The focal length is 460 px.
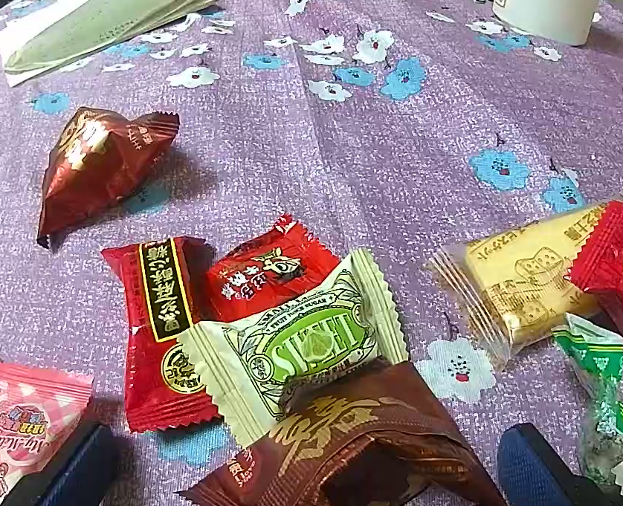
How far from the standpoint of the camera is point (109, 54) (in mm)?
269

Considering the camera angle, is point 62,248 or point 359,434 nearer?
point 359,434

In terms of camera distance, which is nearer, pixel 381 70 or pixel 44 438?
pixel 44 438

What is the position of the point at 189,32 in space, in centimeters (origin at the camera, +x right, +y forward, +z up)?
(-8.2, 28.4, 15.5)

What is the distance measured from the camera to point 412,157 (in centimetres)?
18.6

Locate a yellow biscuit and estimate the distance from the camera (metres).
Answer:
(522, 280), 0.130 metres

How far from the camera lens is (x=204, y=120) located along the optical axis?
0.652 feet

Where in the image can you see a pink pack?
(16, 436)

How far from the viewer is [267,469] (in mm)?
87

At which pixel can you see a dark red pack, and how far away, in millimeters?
(105, 161), 150 millimeters

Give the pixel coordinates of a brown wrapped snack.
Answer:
(351, 473)

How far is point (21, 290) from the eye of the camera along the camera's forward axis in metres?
0.14

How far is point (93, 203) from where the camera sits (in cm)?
15.6

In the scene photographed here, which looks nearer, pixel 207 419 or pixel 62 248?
pixel 207 419

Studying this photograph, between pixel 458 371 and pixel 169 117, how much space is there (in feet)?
0.42

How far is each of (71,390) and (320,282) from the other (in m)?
0.07

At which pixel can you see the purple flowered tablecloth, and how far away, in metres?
[314, 131], 0.192 metres

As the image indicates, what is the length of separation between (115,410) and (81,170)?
8.6cm

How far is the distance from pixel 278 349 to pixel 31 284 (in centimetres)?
10.0

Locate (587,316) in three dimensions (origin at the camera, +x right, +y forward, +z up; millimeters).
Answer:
(84, 121, -17)

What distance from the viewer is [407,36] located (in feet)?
0.90

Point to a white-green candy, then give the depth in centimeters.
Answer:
(306, 339), 10.9 centimeters

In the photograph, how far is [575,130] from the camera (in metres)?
0.21
